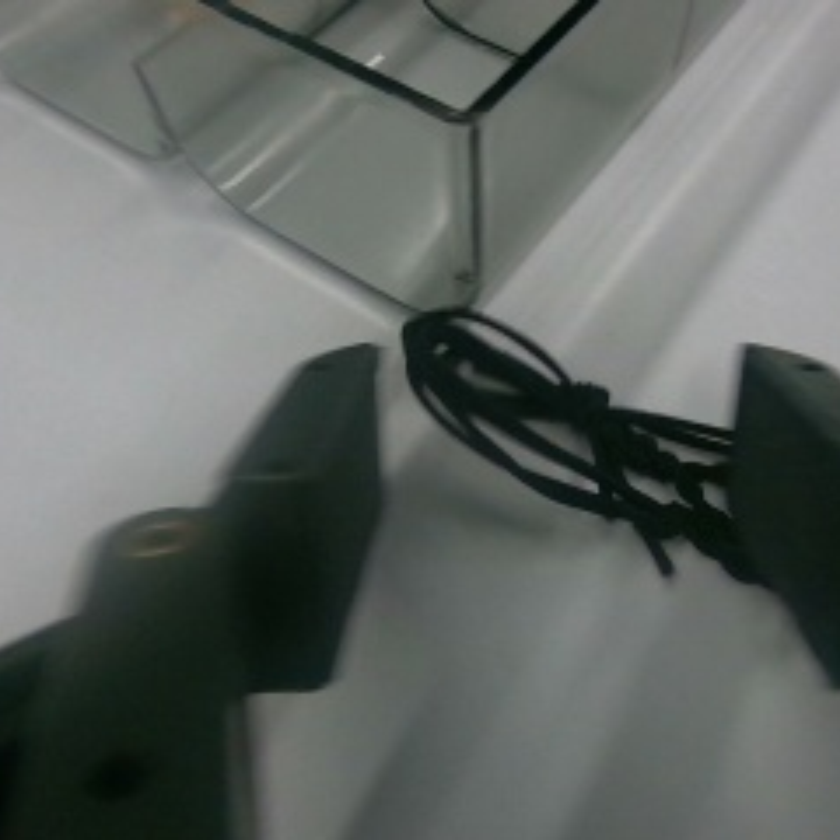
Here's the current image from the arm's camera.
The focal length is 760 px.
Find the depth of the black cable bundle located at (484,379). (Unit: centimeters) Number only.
11.2
